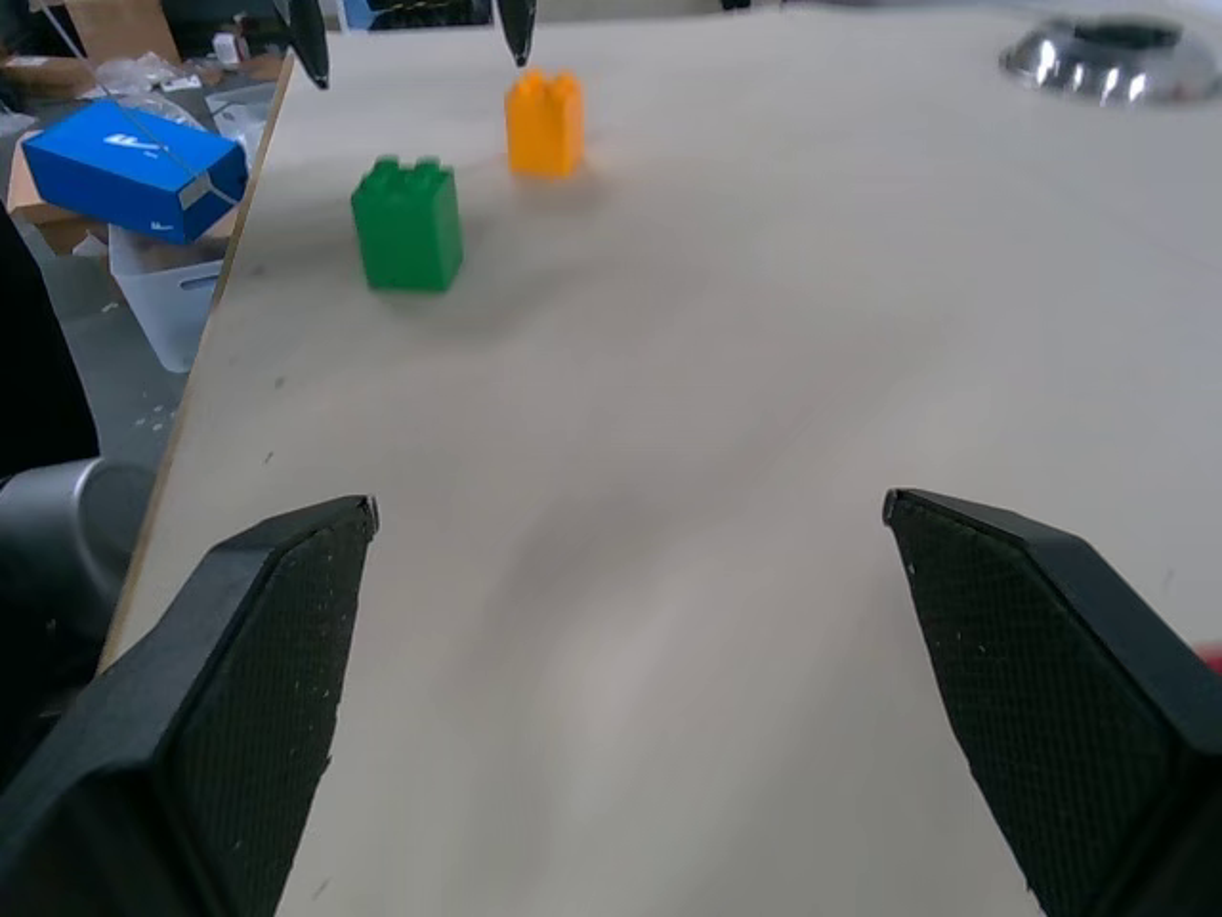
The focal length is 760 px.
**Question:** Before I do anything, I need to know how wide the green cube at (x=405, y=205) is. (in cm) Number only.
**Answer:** 3.8

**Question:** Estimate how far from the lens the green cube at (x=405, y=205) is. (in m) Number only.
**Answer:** 0.267

